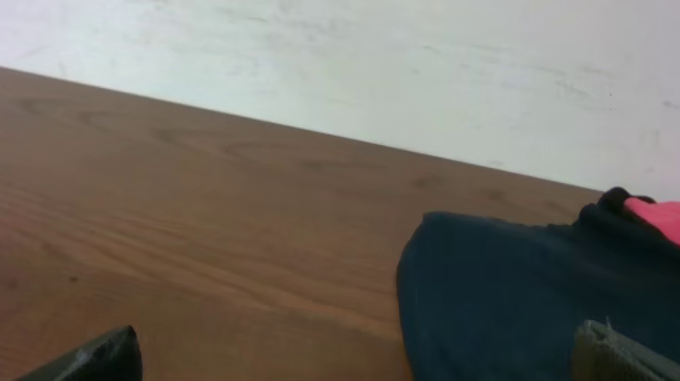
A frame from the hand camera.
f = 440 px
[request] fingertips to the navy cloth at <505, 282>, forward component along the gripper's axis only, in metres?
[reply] 0.242
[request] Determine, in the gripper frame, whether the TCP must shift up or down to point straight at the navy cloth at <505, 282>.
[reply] down
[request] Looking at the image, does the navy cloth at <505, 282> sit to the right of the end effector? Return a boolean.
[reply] true
